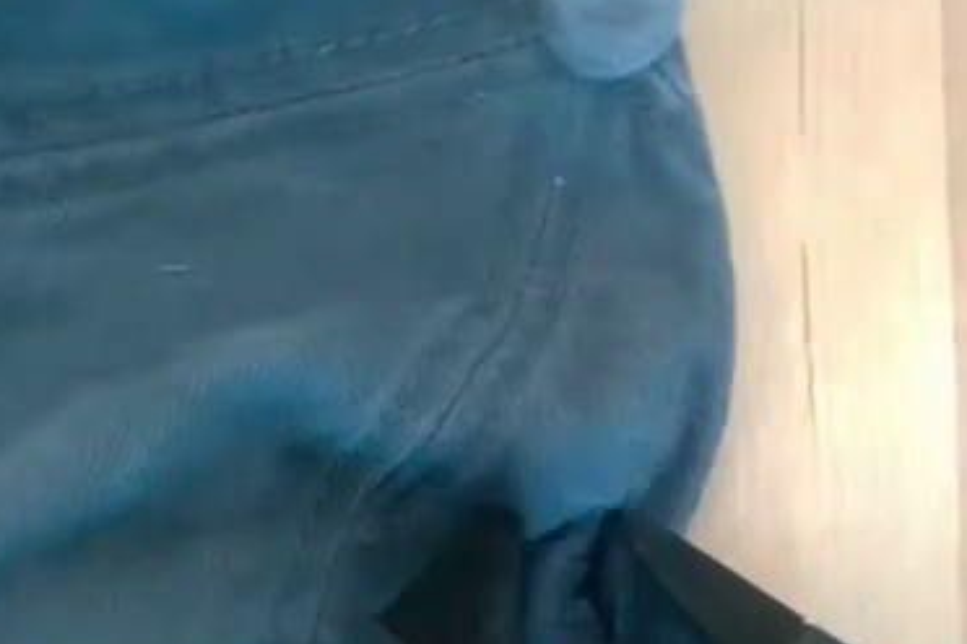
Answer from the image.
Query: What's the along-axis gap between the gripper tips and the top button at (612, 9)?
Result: 14 mm or so.
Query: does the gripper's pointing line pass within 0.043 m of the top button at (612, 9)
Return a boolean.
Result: false
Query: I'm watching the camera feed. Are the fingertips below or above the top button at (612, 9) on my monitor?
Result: In the photo, the fingertips are below the top button at (612, 9).
